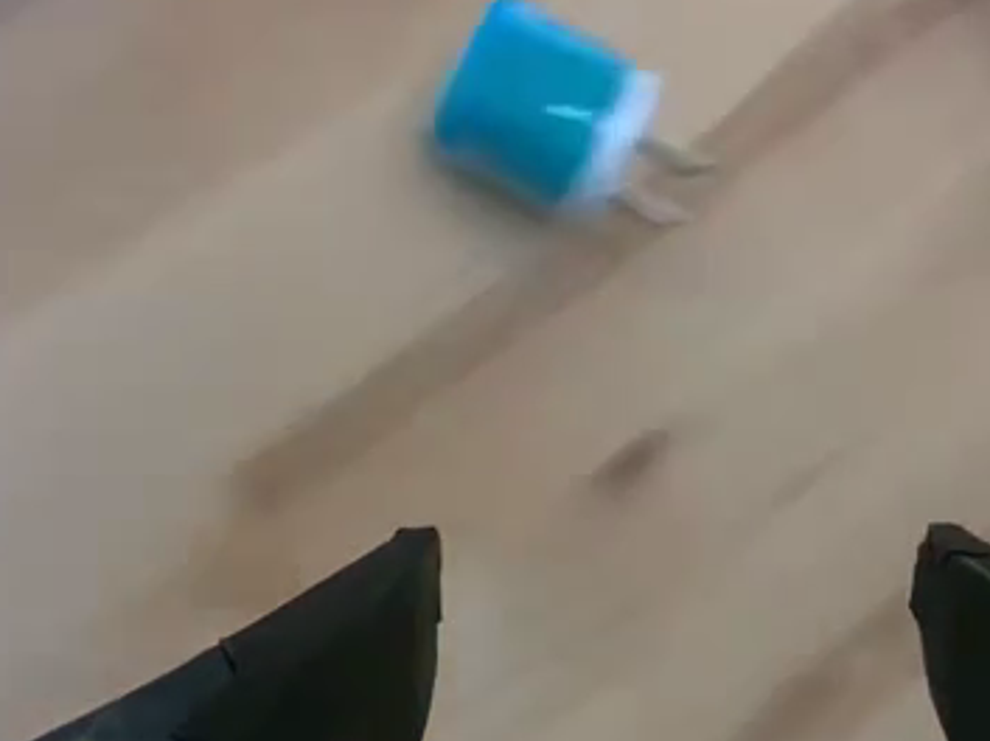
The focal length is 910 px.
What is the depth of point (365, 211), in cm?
17.6
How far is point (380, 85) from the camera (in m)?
0.18
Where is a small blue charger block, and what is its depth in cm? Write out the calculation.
Position in the image: (545, 110)
Edge pixels: (459, 65), (630, 156)
Apparent span = sqrt((630 - 459)^2 + (156 - 65)^2) = 194 px
Physical span ≈ 3.3 cm
Distance = focal length * physical span / apparent span = 910 * 3.3 / 194 = 15.5 cm
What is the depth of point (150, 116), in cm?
16.5
